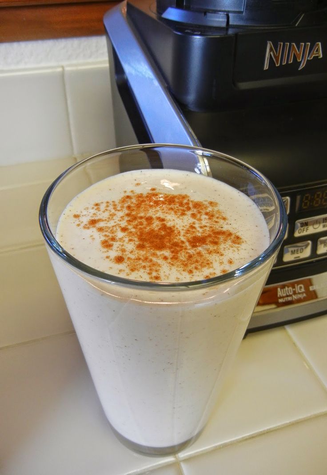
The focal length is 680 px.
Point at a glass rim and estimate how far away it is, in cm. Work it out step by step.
Location: (152, 284)
Endpoints: (40, 227), (285, 229)
Span in the image = sqrt((285 - 40)^2 + (229 - 227)^2) = 245 px
Physical span: about 9.7 cm
Distance from the camera = focal length * physical span / span in the image = 680 * 9.7 / 245 = 26.9 cm
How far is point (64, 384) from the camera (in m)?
0.365
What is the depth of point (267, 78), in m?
0.358
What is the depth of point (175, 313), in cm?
26.4
